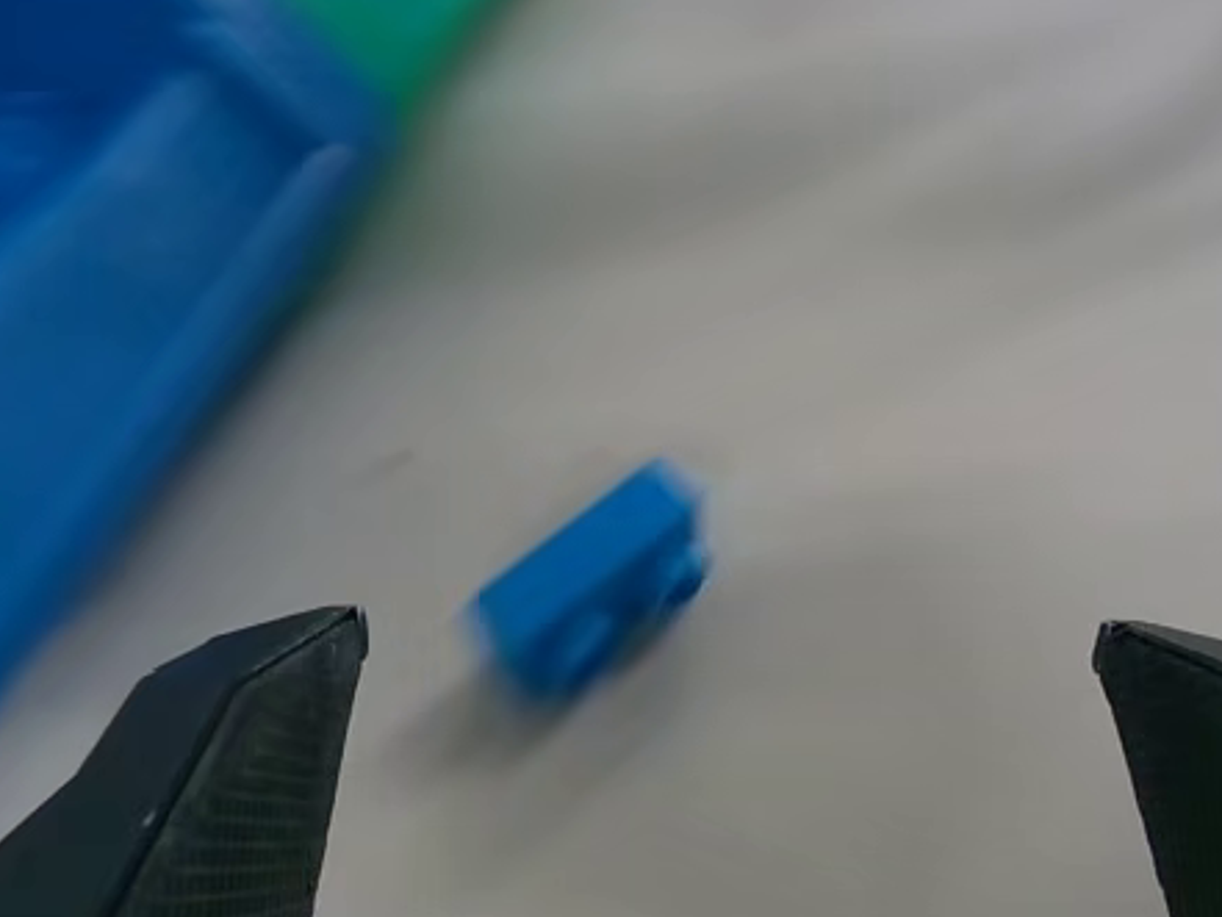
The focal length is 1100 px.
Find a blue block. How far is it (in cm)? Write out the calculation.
Location: (622, 566)
Edge pixels: (500, 664), (696, 514)
Span in pixels = sqrt((696 - 500)^2 + (664 - 514)^2) = 247 px
Real span: about 3.2 cm
Depth = focal length * real span / span in pixels = 1100 * 3.2 / 247 = 14.3 cm
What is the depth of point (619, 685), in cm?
14.4
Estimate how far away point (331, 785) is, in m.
0.091
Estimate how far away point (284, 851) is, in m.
0.080
